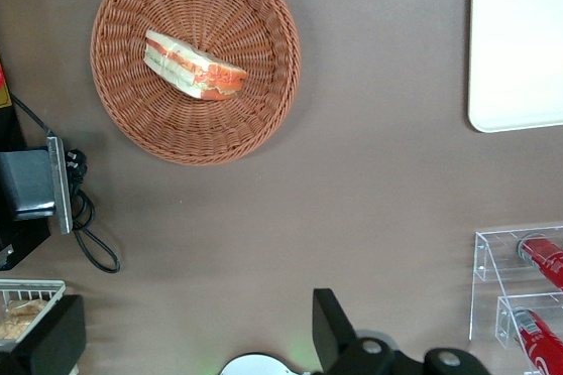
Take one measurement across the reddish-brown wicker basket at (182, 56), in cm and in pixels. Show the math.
Actual span: about 29.2 cm
Edge pixels: (91, 56), (299, 56)
Span in the image = 299 - 91 = 208 px
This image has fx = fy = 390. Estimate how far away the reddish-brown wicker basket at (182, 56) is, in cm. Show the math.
Distance = focal length * actual span / span in the image = 390 * 29.2 / 208 = 54.8 cm
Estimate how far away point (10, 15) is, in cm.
58.5
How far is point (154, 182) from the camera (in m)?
0.653
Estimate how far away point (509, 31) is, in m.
0.555
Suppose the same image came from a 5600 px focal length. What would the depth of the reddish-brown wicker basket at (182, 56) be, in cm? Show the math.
Distance = focal length * actual span / span in the image = 5600 * 29.2 / 208 = 786.2 cm
